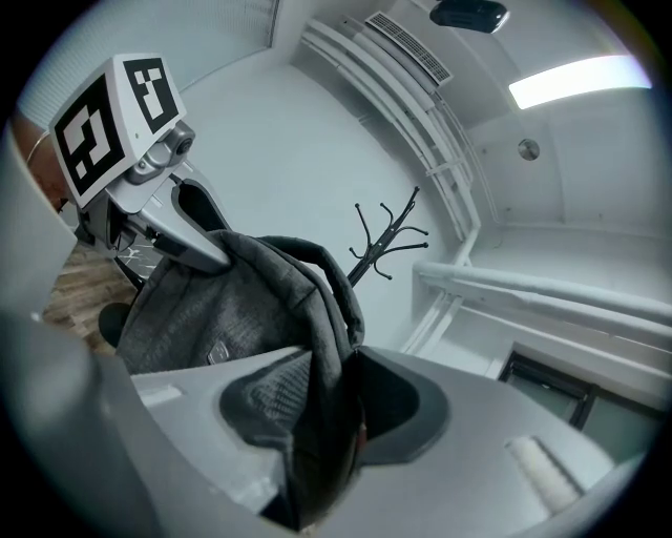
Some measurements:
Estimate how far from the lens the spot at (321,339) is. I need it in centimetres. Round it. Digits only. 10
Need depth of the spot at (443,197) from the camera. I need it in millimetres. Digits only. 1479
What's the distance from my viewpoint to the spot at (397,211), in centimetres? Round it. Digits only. 157
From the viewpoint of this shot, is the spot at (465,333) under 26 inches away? no
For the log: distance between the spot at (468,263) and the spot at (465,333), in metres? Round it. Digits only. 0.72
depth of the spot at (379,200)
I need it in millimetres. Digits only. 1484
